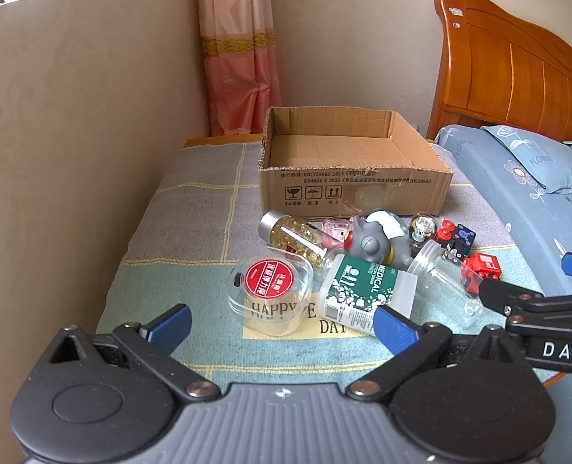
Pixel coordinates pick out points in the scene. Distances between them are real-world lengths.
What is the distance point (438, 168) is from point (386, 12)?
958mm

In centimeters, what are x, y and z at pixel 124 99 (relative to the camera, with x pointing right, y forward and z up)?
(-27.2, 37.8, 22.7)

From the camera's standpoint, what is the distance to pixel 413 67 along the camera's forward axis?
3.215ft

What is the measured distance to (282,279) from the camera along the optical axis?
0.812ft

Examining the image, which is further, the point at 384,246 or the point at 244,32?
the point at 244,32

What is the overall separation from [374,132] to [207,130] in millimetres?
590

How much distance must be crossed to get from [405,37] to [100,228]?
4.108ft

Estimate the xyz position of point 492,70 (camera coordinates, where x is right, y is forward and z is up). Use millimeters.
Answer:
(868, 780, 691)

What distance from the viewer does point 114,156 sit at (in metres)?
0.370

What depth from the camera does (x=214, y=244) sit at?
33.2 centimetres

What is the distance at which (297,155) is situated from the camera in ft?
1.502

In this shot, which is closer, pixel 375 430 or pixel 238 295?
pixel 375 430

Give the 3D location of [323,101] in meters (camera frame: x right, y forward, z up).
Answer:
(0.162, 1.120, 0.573)

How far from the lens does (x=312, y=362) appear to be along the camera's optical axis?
8.93 inches

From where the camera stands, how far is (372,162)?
1.447 feet

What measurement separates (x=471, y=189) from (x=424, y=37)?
916mm

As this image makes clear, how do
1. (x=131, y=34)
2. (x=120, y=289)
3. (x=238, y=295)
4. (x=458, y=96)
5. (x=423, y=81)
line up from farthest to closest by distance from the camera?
1. (x=423, y=81)
2. (x=458, y=96)
3. (x=131, y=34)
4. (x=120, y=289)
5. (x=238, y=295)

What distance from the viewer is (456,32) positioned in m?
0.733

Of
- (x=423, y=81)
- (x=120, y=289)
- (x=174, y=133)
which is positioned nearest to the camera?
(x=120, y=289)

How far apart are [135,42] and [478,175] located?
99.4cm

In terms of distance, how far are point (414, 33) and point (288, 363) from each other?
4.179 ft

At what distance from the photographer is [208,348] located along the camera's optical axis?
0.236 meters

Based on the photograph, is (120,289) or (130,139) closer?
(120,289)
